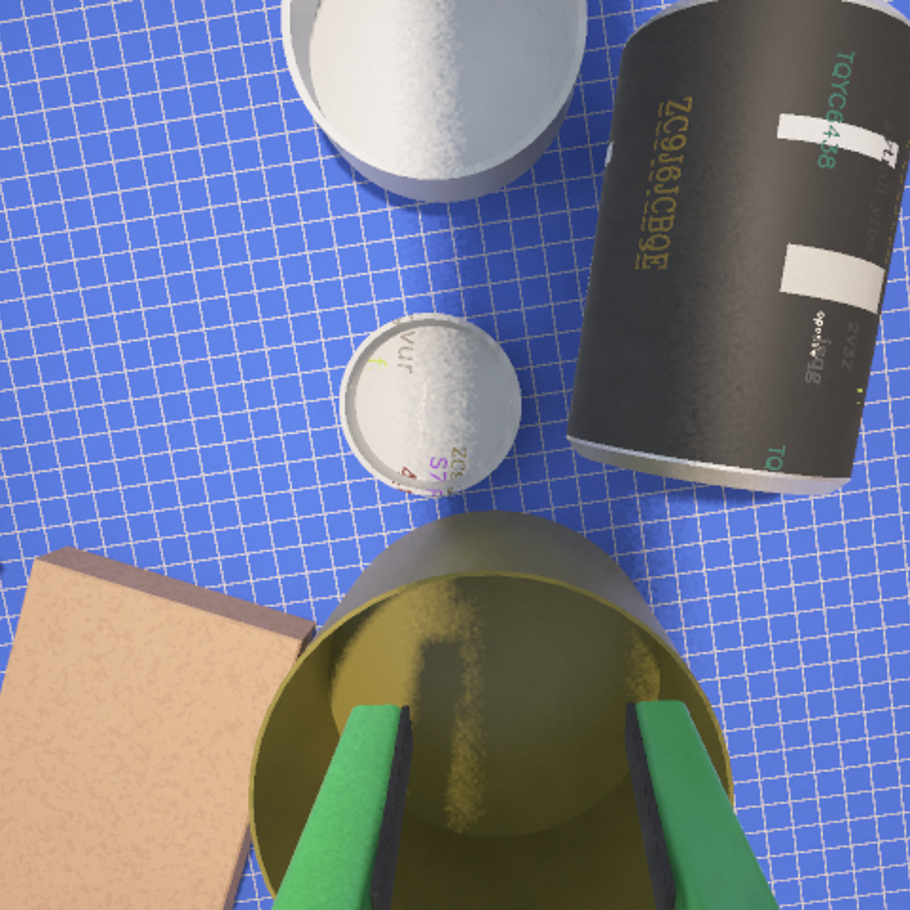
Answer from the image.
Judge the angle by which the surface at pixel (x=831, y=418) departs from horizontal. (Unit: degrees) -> 31
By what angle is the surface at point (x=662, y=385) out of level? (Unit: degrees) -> 34
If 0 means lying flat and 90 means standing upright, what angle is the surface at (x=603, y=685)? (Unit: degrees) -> 0
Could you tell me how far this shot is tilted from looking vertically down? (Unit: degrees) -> 7
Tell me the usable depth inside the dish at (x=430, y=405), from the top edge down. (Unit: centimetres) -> 1
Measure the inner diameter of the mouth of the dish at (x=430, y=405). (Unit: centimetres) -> 5
